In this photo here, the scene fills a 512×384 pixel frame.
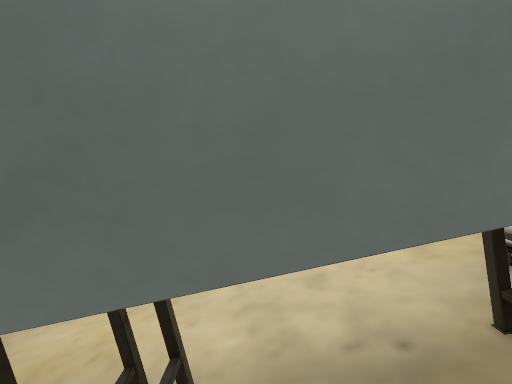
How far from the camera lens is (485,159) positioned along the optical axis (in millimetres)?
302

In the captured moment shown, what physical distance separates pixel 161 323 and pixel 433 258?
166.9 cm

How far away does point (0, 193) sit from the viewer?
1.024ft

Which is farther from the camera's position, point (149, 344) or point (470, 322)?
point (149, 344)

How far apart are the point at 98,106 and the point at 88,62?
0.049 meters

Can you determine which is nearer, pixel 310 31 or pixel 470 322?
pixel 310 31

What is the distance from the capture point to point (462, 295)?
1285 millimetres

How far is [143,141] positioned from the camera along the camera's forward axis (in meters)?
0.303

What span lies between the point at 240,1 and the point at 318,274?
1.800 meters

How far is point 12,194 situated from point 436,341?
1396 millimetres

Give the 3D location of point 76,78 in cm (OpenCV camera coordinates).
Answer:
(-20.4, -12.9, 29.6)

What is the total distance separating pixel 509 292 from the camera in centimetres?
97.4

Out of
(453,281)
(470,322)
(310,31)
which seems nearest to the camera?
(310,31)

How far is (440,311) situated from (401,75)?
1341mm

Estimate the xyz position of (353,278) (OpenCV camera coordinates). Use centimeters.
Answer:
(62.7, 55.6, 167.6)

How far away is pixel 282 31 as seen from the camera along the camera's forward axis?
11.34 inches

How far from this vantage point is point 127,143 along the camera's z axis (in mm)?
304

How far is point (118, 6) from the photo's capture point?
287mm

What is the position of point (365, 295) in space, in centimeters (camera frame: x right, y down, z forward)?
(61.6, 58.2, 146.7)

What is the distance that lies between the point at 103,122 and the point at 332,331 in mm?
1318

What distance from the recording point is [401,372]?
953 mm

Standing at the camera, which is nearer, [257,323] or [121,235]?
[121,235]

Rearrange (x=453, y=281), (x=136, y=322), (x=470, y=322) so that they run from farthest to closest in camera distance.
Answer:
(x=136, y=322) → (x=453, y=281) → (x=470, y=322)
